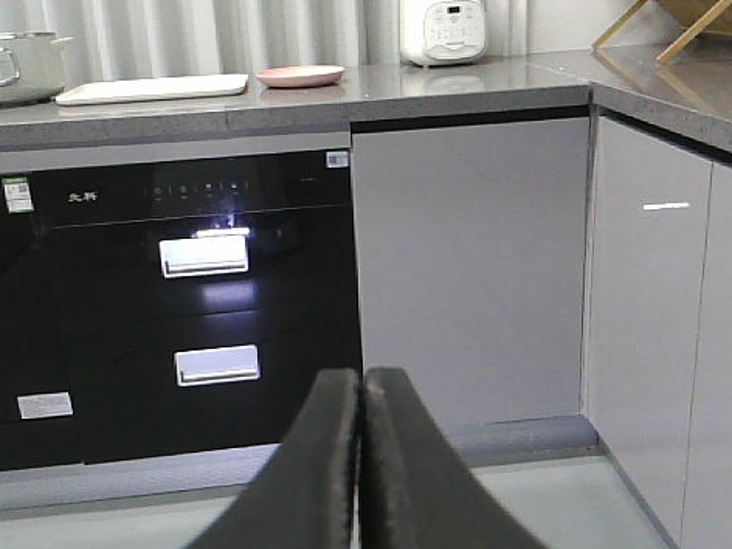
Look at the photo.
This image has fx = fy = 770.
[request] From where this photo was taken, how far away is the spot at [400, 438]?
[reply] 9 centimetres
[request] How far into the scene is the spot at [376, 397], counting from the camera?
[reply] 11 centimetres
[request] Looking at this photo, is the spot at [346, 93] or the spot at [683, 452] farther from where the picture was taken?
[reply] The spot at [346, 93]
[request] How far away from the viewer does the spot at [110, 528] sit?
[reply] 163 centimetres
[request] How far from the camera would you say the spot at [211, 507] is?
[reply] 166 centimetres
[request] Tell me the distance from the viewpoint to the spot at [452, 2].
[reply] 177 centimetres
